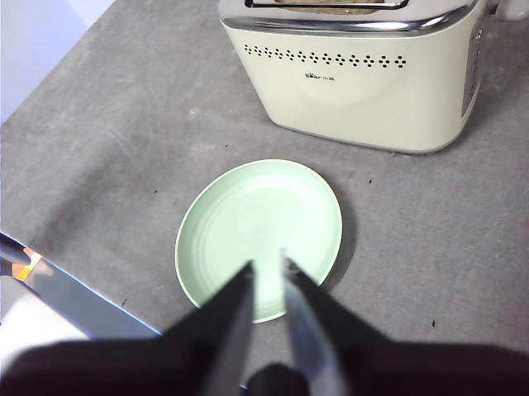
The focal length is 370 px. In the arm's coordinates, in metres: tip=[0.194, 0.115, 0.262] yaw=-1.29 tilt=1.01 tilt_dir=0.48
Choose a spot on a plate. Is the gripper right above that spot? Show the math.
Plate: at (259, 234)
Going straight down, the gripper lands at: (352, 382)
Error right in the image ≈ -0.087 m
Error up in the image ≈ 0.155 m
Image right, in the arm's axes = (cos(yaw), sin(yaw)) = (cos(-1.29), sin(-1.29)) = (0.277, -0.961)
Image up, in the arm's axes = (-sin(yaw), cos(yaw)) = (0.961, 0.277)
Move = error right * image right + error up * image up = -0.087 * (0.277, -0.961) + 0.155 * (0.961, 0.277) = (0.125, 0.127) m
Goal = tip + move = (0.194, 0.115) + (0.125, 0.127) = (0.319, 0.242) m
Length of the move = sqrt(0.125^2 + 0.127^2) = 0.178 m
Lined up (within 0.02 m)? 0.178 >= 0.02, so no
